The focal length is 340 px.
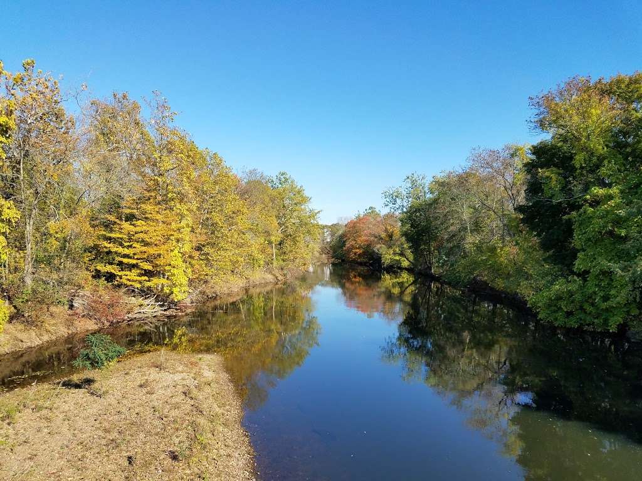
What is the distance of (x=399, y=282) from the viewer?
56719 millimetres

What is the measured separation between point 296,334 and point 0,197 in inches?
699

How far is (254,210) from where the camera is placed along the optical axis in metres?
45.4

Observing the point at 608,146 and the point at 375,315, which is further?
the point at 375,315

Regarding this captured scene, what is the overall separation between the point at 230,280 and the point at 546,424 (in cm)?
3186

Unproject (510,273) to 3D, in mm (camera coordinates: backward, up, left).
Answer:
(-34156, -3348, -19230)

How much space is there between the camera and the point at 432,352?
831 inches

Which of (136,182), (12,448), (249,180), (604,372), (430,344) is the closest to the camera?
(12,448)

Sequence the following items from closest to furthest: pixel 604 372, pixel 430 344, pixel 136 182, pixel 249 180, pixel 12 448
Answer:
pixel 12 448, pixel 604 372, pixel 430 344, pixel 136 182, pixel 249 180

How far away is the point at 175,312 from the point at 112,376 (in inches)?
555

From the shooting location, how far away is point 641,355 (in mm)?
19875

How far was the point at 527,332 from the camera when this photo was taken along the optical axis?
25.1 m

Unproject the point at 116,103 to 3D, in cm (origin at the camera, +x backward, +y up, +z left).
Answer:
(-2973, 1219, 1813)

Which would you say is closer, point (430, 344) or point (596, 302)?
point (596, 302)

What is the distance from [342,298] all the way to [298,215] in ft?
69.5

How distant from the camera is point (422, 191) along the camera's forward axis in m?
66.8

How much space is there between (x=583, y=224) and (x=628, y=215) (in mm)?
3133

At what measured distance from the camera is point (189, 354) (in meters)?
18.2

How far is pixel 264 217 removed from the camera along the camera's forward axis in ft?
152

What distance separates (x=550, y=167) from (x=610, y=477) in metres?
19.5

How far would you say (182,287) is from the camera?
24.0 m

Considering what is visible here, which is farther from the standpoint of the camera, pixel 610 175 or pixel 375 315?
pixel 375 315

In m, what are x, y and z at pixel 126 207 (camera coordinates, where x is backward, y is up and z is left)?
(-26.72, 2.62, 15.44)
